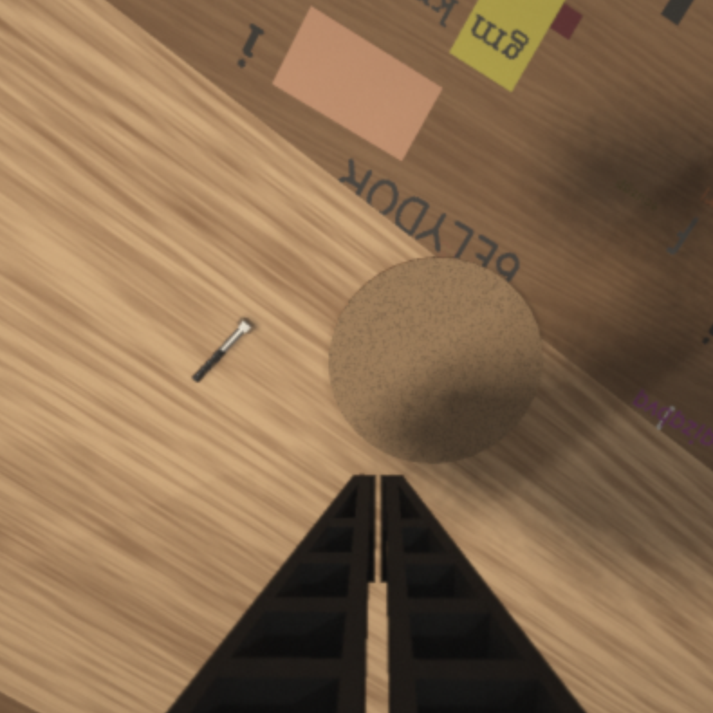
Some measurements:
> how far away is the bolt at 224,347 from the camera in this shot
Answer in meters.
0.208 m or so.
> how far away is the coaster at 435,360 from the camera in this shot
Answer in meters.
0.210 m or so.
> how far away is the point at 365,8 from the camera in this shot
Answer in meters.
0.175 m or so.
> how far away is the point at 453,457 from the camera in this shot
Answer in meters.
0.222 m or so.
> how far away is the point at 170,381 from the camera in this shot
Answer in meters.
0.218 m or so.
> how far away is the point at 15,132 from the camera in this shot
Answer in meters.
0.189 m or so.
